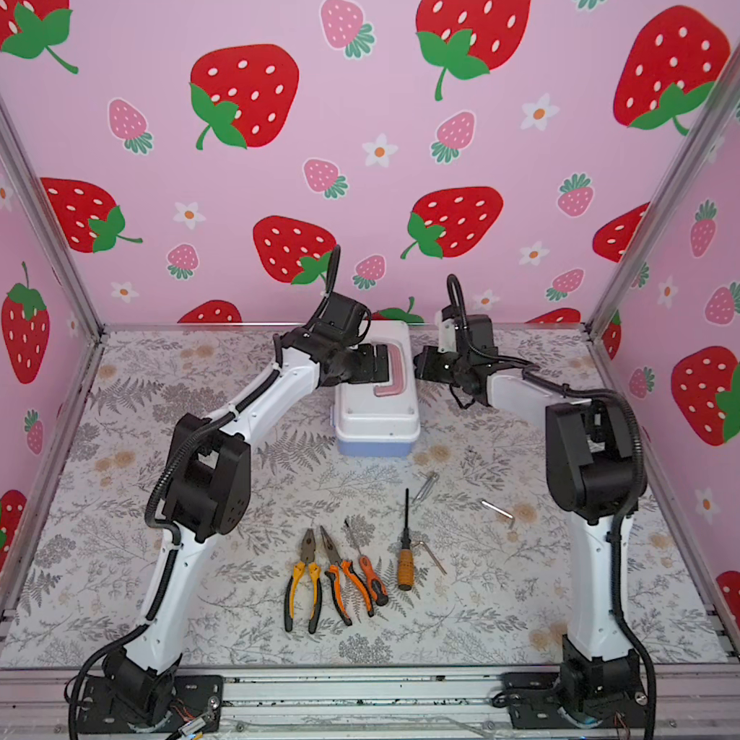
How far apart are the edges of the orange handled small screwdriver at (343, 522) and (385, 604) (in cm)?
15.2
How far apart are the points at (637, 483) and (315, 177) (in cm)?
73.6
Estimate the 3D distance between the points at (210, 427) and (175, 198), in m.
0.605
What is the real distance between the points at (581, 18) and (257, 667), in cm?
109.5
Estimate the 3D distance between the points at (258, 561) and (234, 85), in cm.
79.7
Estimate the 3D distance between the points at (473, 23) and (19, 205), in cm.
84.1
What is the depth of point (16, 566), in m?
0.927
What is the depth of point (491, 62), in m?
0.847
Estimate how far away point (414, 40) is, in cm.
82.3
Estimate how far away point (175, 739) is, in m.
0.723
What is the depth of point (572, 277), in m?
1.185
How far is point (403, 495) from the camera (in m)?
0.972
